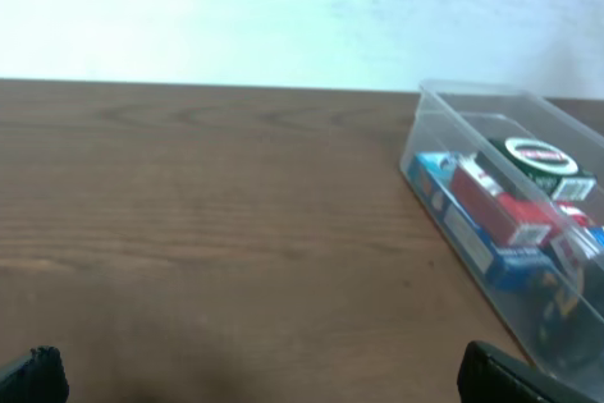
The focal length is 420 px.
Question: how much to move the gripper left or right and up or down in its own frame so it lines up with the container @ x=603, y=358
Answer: Right 20.8 centimeters, down 11.0 centimeters.

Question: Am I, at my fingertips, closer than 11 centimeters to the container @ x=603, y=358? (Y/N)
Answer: N.

